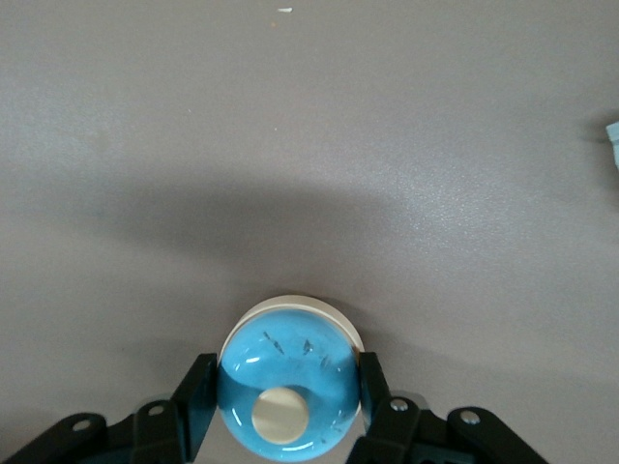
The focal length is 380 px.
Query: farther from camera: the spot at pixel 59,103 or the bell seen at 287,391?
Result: spot at pixel 59,103
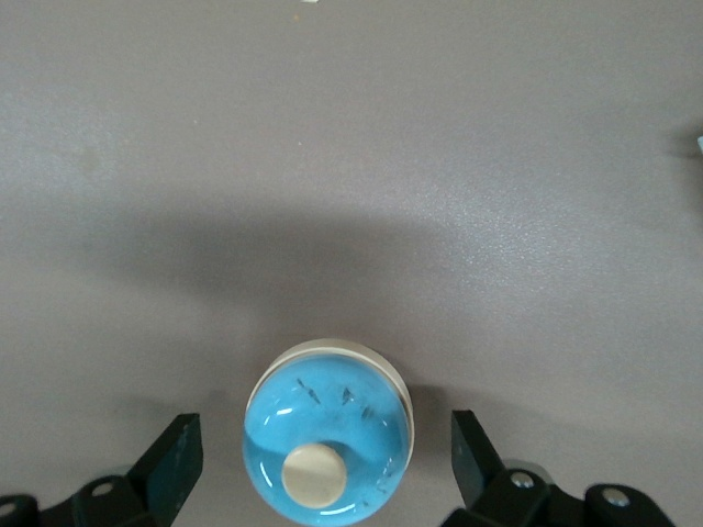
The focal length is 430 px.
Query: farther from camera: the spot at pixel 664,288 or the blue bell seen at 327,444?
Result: spot at pixel 664,288
